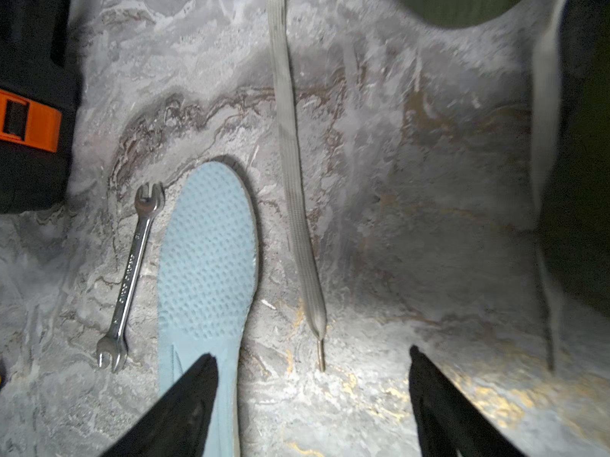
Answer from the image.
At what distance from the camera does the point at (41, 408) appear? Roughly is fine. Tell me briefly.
Looking through the camera, the point at (41, 408) is about 256 millimetres away.
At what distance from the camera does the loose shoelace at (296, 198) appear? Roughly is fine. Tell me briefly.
Looking through the camera, the loose shoelace at (296, 198) is about 164 millimetres away.
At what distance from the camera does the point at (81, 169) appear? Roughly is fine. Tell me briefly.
Looking through the camera, the point at (81, 169) is about 252 millimetres away.
